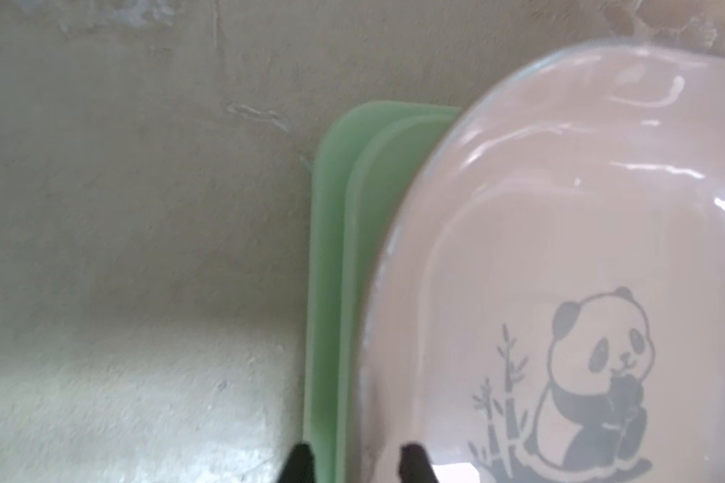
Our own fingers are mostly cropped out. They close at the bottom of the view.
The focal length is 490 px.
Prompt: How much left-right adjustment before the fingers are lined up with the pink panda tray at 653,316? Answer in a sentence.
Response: It's 9 centimetres to the right.

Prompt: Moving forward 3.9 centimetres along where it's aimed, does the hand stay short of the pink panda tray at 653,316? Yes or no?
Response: Yes

